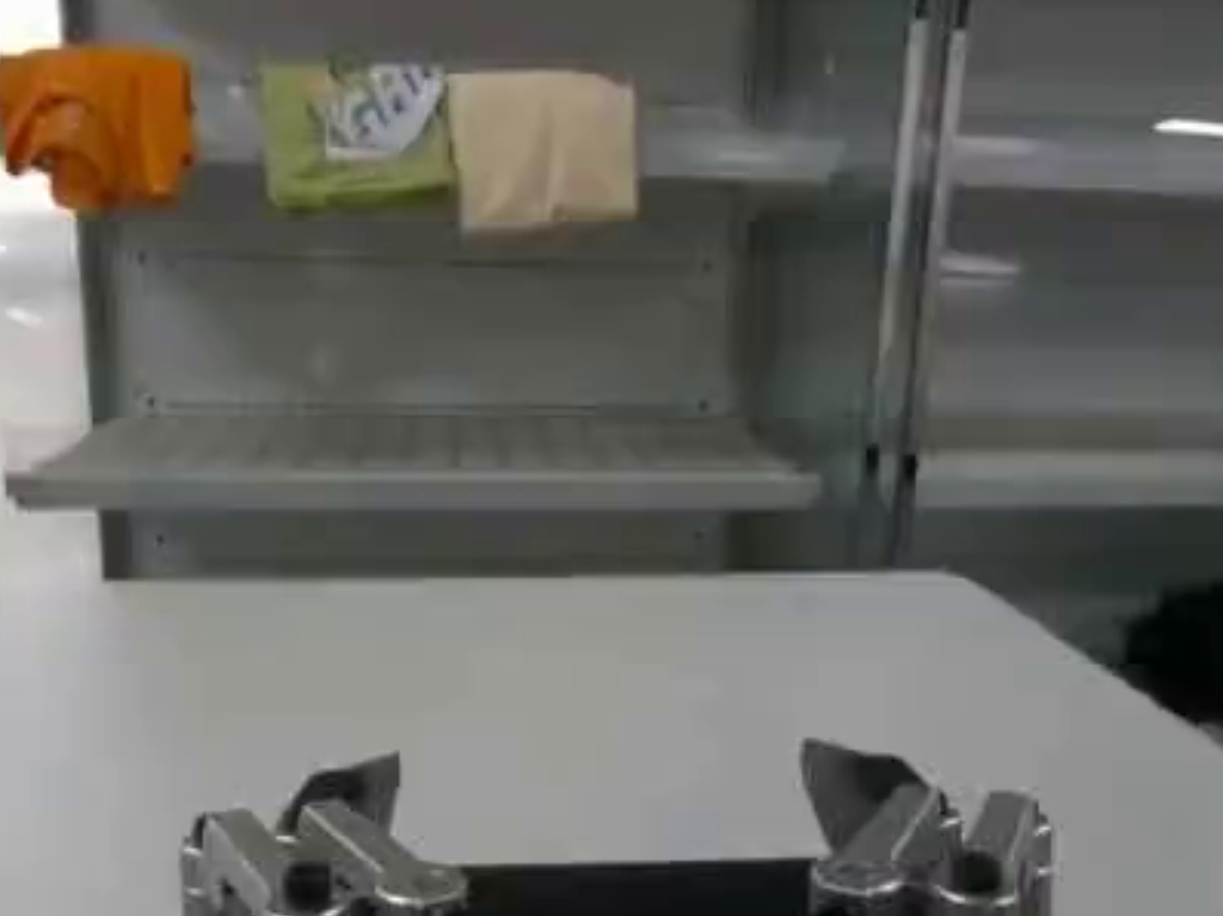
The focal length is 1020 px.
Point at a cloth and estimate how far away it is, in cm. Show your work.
Pixel: (96, 112)
Endpoints: (1, 129), (192, 129)
Size in pixels = 192 − 1 = 191 px
Actual size ≈ 18.3 cm
Depth = focal length × actual size / size in pixels = 1020 × 18.3 / 191 = 97.7 cm
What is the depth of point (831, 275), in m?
1.405
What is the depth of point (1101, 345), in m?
1.566
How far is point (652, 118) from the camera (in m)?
1.181
